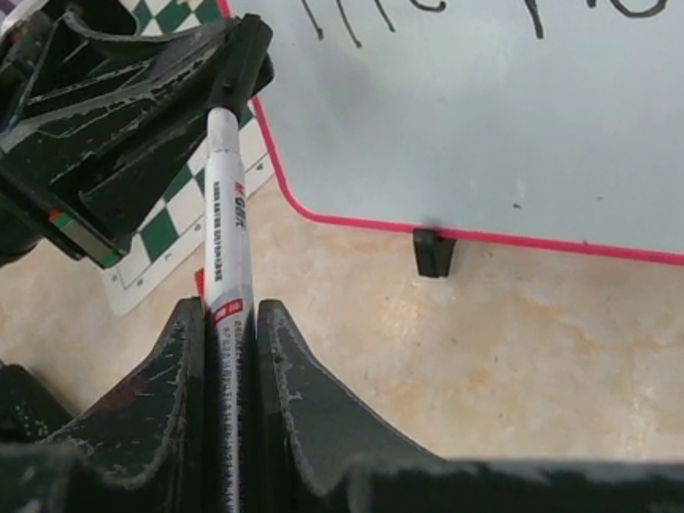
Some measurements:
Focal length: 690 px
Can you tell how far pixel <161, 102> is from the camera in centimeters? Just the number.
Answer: 20.0
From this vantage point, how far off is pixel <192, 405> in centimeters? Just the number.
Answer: 8.7
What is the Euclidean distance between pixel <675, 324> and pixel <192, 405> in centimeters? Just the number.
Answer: 32.7
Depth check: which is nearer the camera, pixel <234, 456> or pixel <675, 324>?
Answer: pixel <234, 456>
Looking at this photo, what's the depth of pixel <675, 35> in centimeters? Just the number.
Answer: 28.2
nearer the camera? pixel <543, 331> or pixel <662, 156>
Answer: pixel <662, 156>
